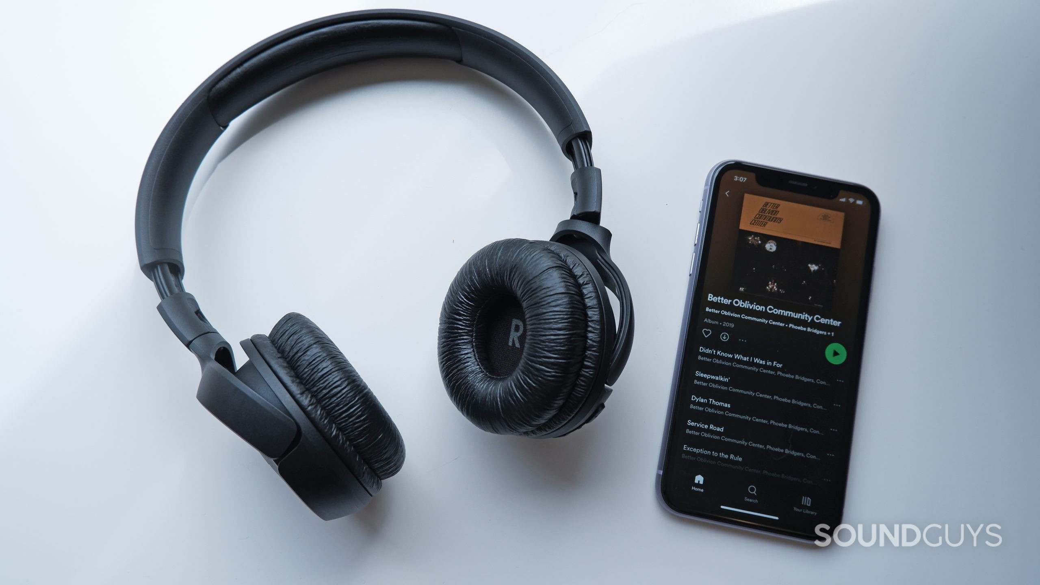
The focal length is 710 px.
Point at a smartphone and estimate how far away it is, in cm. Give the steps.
Pixel: (770, 351)
Edges: (748, 526), (791, 173)
Size in the image = √((791 - 748)² + (526 - 173)²) = 356 px
Real size ≈ 15.4 cm
Depth = focal length × real size / size in the image = 710 × 15.4 / 356 = 30.7 cm
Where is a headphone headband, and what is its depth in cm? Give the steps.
Pixel: (320, 57)
Edges: (152, 151), (542, 63)
Size in the image = √((542 - 152)² + (151 - 63)²) = 400 px
Real size ≈ 16.3 cm
Depth = focal length × real size / size in the image = 710 × 16.3 / 400 = 28.9 cm
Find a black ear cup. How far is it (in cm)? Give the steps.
Pixel: (523, 337)
Edges: (511, 433), (536, 241)
Size in the image = √((536 - 511)² + (433 - 241)²) = 194 px
Real size ≈ 6.8 cm
Depth = focal length × real size / size in the image = 710 × 6.8 / 194 = 24.9 cm
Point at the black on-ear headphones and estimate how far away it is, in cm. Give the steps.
Pixel: (490, 306)
Edges: (161, 135), (602, 406)
Size in the image = √((602 - 161)² + (406 - 135)²) = 518 px
Real size ≈ 18.5 cm
Depth = focal length × real size / size in the image = 710 × 18.5 / 518 = 25.4 cm
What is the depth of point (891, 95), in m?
0.332
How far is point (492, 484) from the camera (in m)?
0.299
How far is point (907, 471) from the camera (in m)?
0.312
